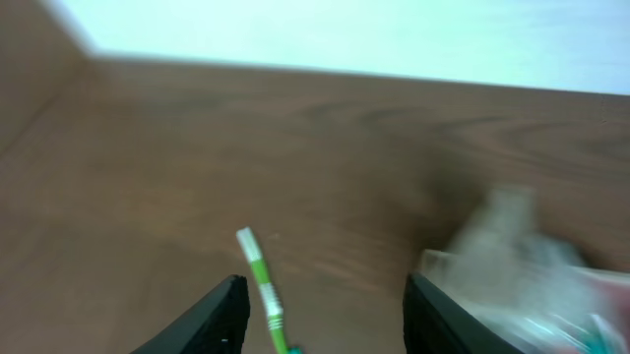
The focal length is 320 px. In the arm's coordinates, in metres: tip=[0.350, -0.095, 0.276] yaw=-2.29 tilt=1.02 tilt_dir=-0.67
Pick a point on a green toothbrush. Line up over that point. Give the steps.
Green toothbrush: at (246, 237)
Spot straight below the gripper: (337, 352)
Gap right in the picture ≈ -0.118 m
Gap up in the picture ≈ 0.136 m
Picture right, in the arm's axes = (cos(yaw), sin(yaw)) = (cos(-2.29), sin(-2.29)) = (-0.659, -0.752)
Picture up, in the arm's axes = (-sin(yaw), cos(yaw)) = (0.752, -0.659)
Move = gap right × picture right + gap up × picture up = -0.118 × (-0.659, -0.752) + 0.136 × (0.752, -0.659) = (0.180, -0.001) m
Goal = tip + move = (0.350, -0.095) + (0.180, -0.001) = (0.530, -0.096) m
Length of the move = √(0.180² + (-0.001)²) = 0.180 m
Lined up to begin with (within 0.02 m)? 0.180 ≥ 0.02, so no
